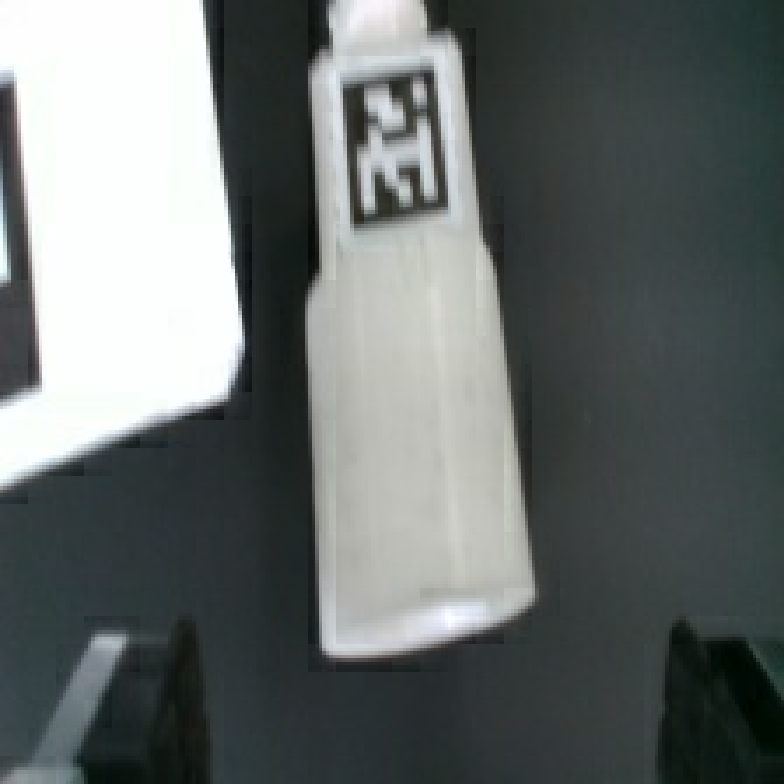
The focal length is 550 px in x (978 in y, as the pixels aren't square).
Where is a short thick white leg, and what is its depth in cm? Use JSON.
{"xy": [411, 421], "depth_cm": 9.9}
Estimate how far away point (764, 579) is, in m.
0.14
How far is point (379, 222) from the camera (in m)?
0.11
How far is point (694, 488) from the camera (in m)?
0.15
